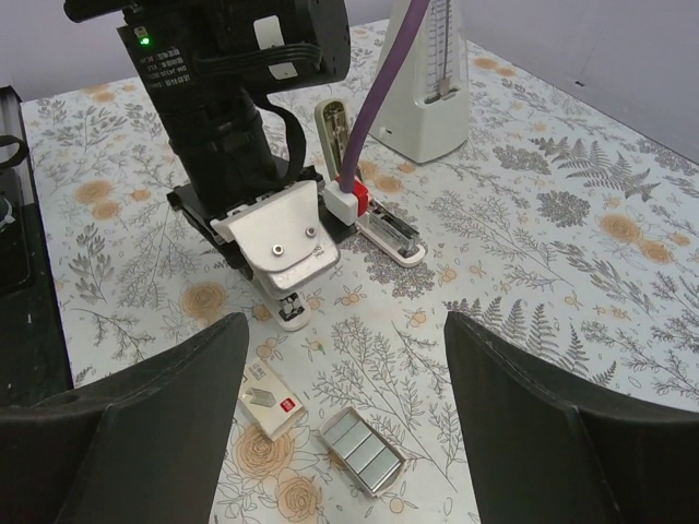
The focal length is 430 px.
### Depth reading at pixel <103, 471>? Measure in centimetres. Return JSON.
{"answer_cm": 6.3}

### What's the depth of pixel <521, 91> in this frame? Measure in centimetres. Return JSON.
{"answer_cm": 63.7}

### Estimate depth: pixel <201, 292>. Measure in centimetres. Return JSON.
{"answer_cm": 38.8}

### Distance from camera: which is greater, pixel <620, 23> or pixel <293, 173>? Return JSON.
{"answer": "pixel <620, 23>"}

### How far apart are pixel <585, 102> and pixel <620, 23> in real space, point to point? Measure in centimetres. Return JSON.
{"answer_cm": 11.0}

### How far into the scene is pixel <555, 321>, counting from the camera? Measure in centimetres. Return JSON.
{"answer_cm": 37.1}

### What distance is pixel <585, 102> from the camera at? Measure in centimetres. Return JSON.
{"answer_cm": 65.0}

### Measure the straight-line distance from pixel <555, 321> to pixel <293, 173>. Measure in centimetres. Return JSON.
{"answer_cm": 26.1}

